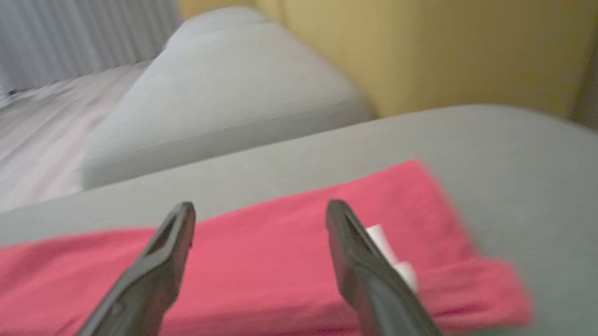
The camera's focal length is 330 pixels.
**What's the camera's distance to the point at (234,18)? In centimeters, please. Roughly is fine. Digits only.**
175

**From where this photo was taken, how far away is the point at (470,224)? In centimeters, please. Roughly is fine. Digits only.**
23

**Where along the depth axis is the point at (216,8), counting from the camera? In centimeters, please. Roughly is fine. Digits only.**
252

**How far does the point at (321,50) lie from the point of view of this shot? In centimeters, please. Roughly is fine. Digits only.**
92

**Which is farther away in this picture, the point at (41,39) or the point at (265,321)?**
point at (41,39)

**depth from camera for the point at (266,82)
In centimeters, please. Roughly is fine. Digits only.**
64

